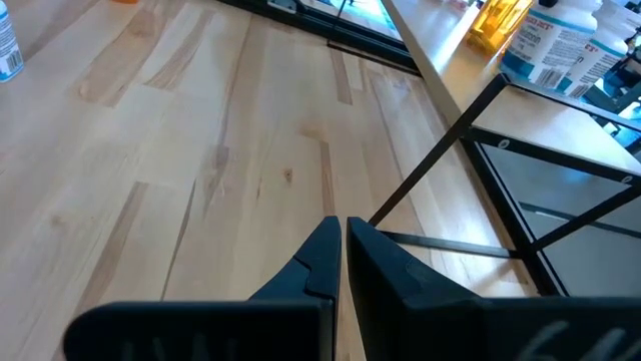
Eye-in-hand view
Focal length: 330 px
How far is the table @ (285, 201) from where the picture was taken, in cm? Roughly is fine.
Approx. 30 cm

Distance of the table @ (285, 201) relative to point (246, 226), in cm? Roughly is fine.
Approx. 5 cm

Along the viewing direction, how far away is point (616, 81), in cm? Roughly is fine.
Approx. 276 cm

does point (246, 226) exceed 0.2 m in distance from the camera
Yes

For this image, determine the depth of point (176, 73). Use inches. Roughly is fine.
Approx. 15 in

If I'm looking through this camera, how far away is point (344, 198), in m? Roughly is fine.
Approx. 0.33 m

